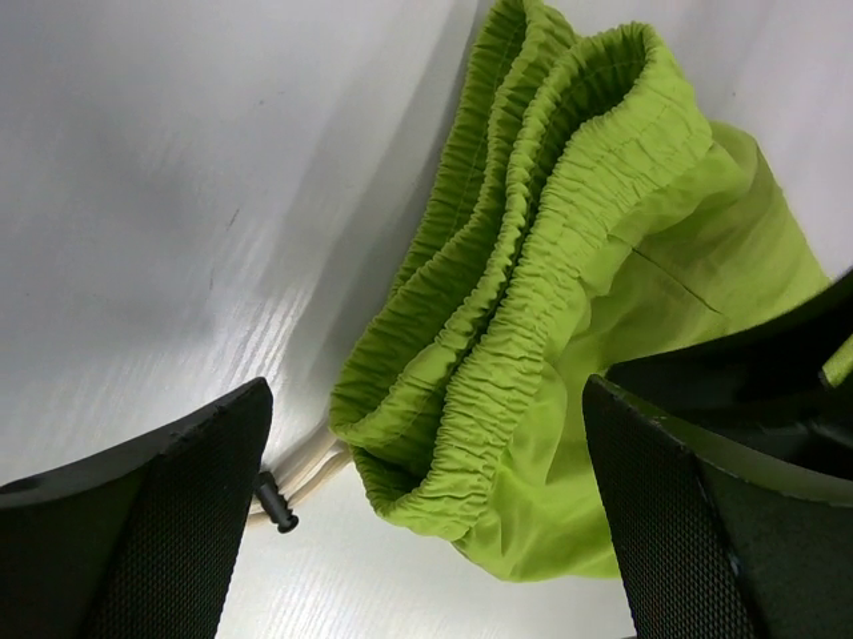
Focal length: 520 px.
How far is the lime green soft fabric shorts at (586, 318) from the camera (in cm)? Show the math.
True size ~ 18.8 cm
Edges: (485, 568), (684, 79)
Size in the image = sqrt((684 - 485)**2 + (568 - 79)**2) = 528 px
Distance = focal length * true size / size in the image = 520 * 18.8 / 528 = 18.5 cm
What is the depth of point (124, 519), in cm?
7.8
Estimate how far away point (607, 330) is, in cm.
25.3
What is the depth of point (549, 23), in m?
0.16
